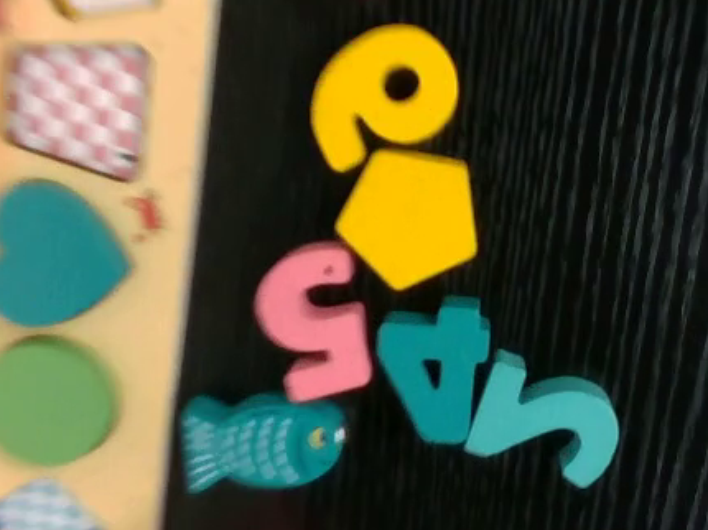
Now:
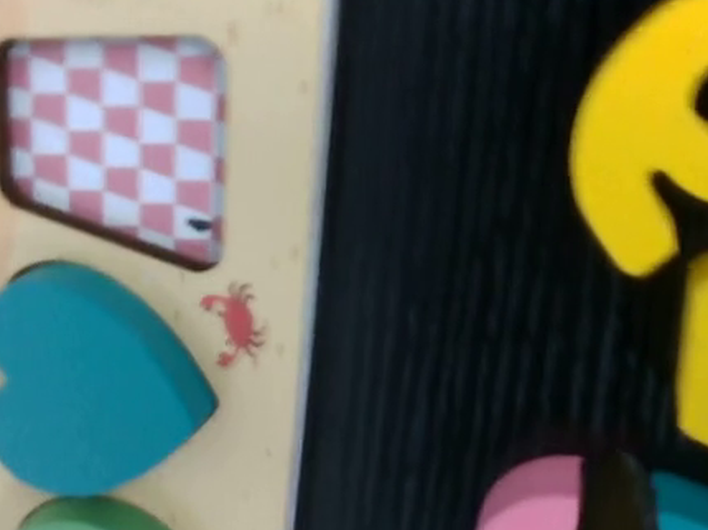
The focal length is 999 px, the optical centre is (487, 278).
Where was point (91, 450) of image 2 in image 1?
[56, 292]
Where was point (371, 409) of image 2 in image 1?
[231, 273]
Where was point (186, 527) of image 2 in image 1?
[111, 351]
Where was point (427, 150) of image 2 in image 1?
[266, 114]
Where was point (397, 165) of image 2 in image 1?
[249, 122]
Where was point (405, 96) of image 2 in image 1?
[254, 83]
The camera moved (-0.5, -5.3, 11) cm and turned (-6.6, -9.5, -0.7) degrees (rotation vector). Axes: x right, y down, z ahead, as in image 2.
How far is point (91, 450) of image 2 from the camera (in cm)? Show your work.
Match in image 1: (56, 292)
Lens distortion: small
Corrected for the turn = (56, 292) rotated by (6.6, 9.5, 0.7) degrees = (240, 175)
Disparity in y = 175 - 450 = -275 px
Pixels from centre = 175 - 278 = -103 px
Depth = (focal length * move down - pixels from centre * move ahead) / disparity = (999 * (-5.3) - (-103) * 11) / (-275) = (-5294.7 - (-1133)) / (-275) = -4161.7 / (-275) = 15.1 cm
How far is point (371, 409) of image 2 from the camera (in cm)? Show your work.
Match in image 1: (231, 273)
Lens distortion: small
Corrected for the turn = (231, 273) rotated by (6.6, 9.5, 0.7) degrees = (402, 157)
Disparity in y = 157 - 409 = -252 px
Pixels from centre = 157 - 278 = -121 px
Depth = (focal length * move down - pixels from centre * move ahead) / disparity = (999 * (-5.3) - (-121) * 11) / (-252) = (-5294.7 - (-1331)) / (-252) = -3963.7 / (-252) = 15.7 cm
